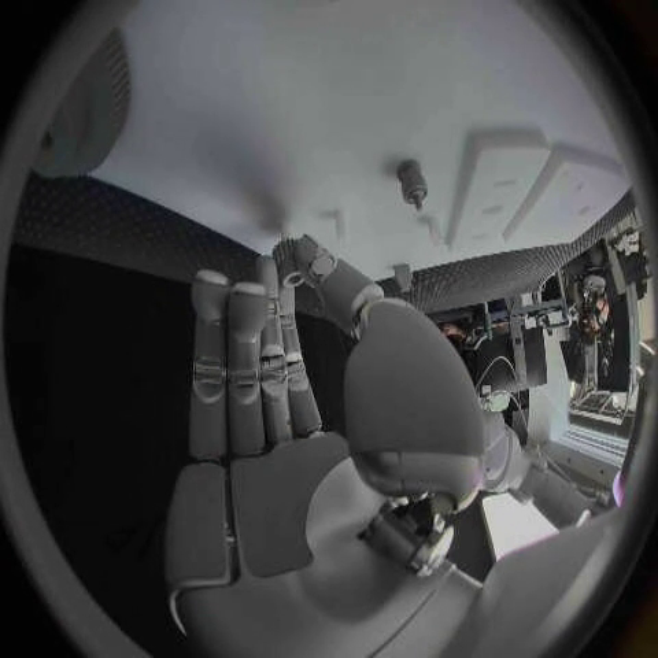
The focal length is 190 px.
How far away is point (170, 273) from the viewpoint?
157 millimetres

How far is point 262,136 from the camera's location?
0.061m

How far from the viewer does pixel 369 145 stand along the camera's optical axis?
0.070 m

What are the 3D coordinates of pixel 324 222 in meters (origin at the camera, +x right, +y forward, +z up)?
(0.001, 0.126, 0.061)

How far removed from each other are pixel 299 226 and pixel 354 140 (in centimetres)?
6.8

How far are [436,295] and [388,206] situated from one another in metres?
0.338

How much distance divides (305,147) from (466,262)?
24.9 centimetres

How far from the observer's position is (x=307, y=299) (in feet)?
1.042

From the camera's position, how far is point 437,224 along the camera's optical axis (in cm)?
12.3

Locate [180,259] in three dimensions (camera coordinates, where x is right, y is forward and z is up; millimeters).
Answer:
(-136, 139, 52)

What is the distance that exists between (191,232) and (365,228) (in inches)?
5.30

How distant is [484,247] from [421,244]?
0.295ft

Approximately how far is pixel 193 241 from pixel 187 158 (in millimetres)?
75

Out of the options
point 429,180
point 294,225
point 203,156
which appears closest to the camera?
point 203,156

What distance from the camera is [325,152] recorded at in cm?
7.4

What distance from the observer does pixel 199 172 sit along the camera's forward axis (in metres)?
0.068

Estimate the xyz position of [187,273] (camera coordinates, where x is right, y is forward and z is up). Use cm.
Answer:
(-15.0, 16.7, 4.8)

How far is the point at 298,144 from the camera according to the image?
68mm

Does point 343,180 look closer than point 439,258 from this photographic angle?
Yes

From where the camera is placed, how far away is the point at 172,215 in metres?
0.089

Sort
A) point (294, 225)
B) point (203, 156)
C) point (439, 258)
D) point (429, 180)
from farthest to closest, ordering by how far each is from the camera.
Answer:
1. point (439, 258)
2. point (294, 225)
3. point (429, 180)
4. point (203, 156)

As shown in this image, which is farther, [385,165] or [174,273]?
[174,273]

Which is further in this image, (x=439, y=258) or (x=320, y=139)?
(x=439, y=258)
